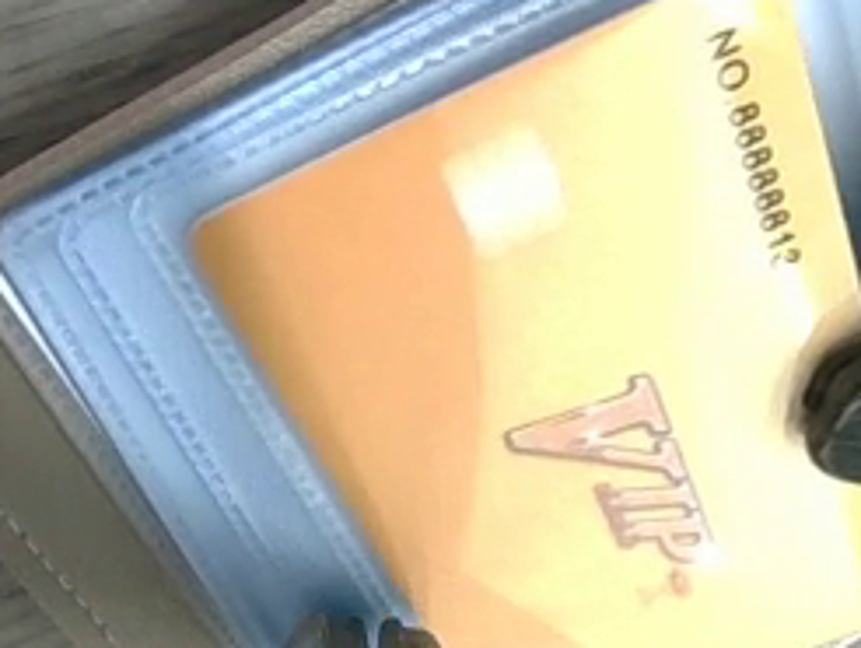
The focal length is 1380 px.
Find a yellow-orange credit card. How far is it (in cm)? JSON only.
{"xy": [537, 313], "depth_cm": 13.2}
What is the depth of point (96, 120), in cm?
12.1
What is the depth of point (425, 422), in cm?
13.5
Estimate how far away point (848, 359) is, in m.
0.138
